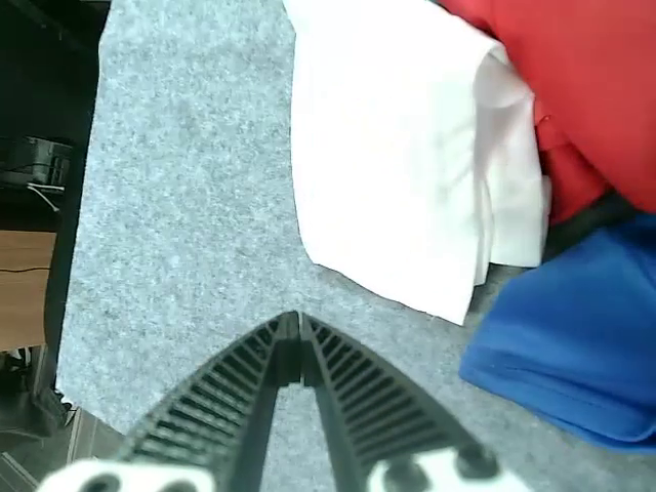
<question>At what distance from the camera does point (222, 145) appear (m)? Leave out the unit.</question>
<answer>0.236</answer>
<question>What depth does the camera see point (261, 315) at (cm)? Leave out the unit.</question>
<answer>23.2</answer>
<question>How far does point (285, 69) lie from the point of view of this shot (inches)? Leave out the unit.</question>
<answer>8.7</answer>
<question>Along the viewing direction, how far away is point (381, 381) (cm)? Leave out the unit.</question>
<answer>10.0</answer>
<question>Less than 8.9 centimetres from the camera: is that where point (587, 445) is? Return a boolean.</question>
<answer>false</answer>
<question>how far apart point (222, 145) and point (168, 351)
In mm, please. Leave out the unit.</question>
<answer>116</answer>
